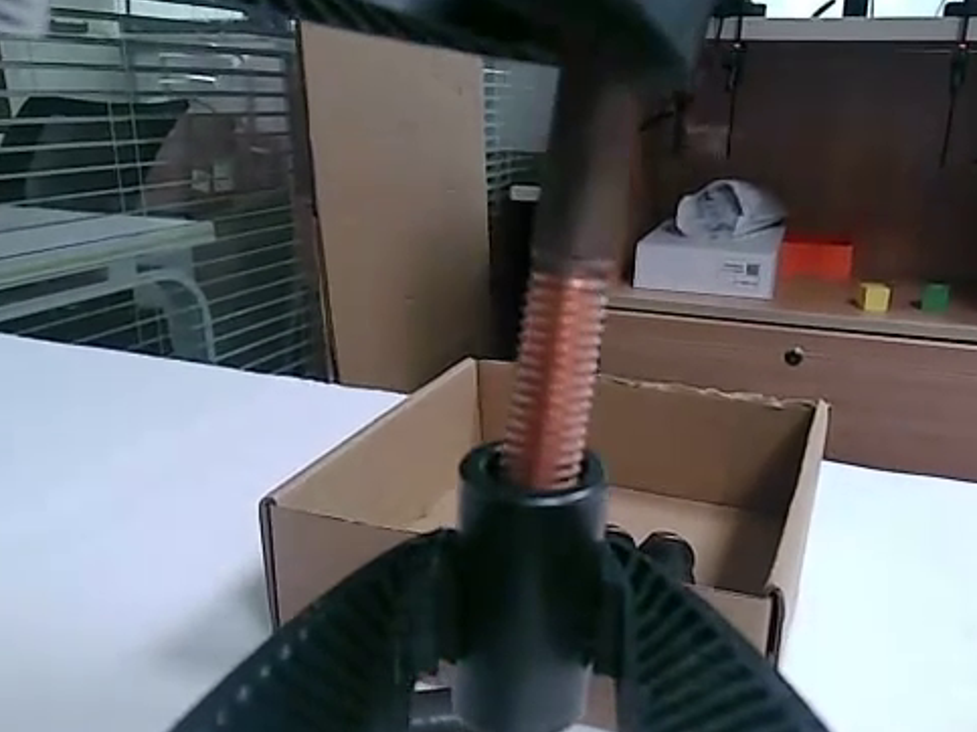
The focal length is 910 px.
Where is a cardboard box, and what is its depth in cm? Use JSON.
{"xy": [731, 267], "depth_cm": 120.6}
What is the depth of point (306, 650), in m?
0.11
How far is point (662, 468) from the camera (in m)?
0.41
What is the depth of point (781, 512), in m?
0.39
